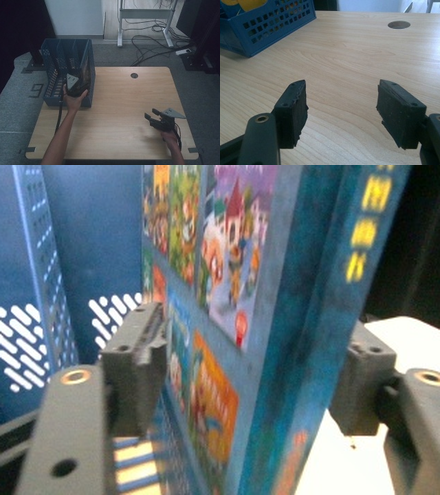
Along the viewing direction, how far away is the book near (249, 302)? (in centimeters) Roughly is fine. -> about 6 cm
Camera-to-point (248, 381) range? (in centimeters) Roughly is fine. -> about 6 cm
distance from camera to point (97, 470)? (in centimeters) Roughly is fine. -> about 5 cm
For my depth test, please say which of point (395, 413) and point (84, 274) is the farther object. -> point (84, 274)
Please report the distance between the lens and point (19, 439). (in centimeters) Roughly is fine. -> about 7 cm
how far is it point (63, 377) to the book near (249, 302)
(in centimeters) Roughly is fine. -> about 5 cm
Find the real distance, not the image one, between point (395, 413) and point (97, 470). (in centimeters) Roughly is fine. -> about 7 cm
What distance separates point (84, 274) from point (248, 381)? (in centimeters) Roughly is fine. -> about 25 cm
